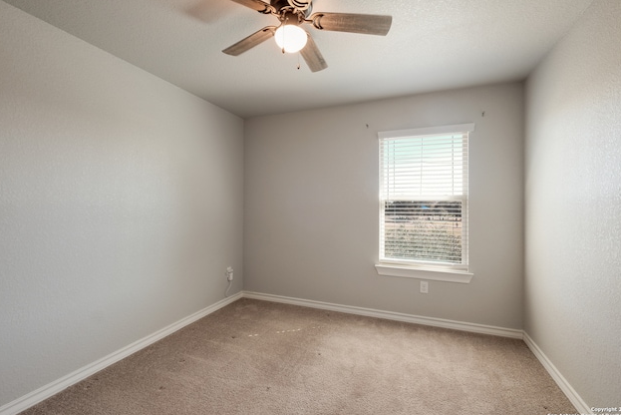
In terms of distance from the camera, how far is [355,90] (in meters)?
2.75

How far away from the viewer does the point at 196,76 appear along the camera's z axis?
249cm

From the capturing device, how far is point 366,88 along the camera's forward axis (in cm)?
270

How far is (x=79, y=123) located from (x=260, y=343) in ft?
7.32

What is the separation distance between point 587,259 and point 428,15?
68.5 inches

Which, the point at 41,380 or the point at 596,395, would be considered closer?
the point at 596,395

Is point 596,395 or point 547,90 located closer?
point 596,395

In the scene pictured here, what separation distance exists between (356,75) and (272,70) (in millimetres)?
744

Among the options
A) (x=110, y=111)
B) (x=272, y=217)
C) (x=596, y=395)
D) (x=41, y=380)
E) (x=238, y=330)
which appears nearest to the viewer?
(x=596, y=395)

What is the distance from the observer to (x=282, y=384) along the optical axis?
1.88 m

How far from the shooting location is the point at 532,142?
2.30 m

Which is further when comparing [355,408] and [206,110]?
[206,110]

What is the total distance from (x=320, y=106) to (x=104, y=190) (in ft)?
7.51

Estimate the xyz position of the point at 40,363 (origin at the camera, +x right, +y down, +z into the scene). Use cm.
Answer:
(-172, 100, 177)

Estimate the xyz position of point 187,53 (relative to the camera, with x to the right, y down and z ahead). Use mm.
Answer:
(-947, -1191, 2112)

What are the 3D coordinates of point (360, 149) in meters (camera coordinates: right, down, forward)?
(0.57, -0.66, 3.08)

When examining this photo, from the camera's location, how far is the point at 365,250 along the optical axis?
3080 millimetres

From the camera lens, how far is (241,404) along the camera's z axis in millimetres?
1705

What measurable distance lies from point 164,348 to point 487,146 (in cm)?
347

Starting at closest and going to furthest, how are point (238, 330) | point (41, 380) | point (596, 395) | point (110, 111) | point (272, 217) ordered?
point (596, 395) → point (41, 380) → point (110, 111) → point (238, 330) → point (272, 217)

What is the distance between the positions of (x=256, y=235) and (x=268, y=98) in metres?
1.73

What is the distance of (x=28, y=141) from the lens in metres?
1.72

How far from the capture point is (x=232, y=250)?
3.53 meters
